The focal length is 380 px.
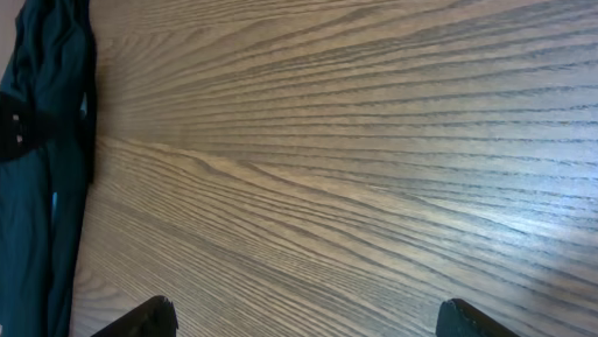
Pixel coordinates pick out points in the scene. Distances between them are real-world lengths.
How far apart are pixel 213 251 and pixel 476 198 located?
0.214m

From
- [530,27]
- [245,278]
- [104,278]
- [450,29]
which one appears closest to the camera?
[530,27]

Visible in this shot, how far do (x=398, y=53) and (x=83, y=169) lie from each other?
0.407 m

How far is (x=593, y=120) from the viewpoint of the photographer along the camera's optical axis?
0.175m

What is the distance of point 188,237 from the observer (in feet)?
1.135

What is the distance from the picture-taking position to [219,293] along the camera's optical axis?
313mm

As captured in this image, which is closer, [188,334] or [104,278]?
[188,334]

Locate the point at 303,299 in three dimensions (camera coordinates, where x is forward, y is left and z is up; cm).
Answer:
(26.1, -0.3, -9.1)

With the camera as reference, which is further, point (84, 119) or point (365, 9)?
point (84, 119)

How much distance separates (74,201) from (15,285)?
0.152m

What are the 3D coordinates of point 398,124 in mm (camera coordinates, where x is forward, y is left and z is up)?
(236, -62, 27)

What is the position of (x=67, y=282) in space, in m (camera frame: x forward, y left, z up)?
(0.471, 0.291, -0.143)

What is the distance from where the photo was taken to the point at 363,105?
0.253m

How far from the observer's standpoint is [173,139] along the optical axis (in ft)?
1.249

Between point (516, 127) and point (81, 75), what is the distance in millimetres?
510

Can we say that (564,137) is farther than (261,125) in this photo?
No

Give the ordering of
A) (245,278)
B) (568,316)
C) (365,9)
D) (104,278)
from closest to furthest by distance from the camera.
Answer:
(568,316) → (365,9) → (245,278) → (104,278)

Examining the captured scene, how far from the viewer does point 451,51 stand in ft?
0.725

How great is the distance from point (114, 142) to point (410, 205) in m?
0.369

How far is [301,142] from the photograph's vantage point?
0.920 feet

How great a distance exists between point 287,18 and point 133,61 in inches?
9.18

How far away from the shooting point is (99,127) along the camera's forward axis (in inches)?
19.00

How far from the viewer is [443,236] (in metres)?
0.210
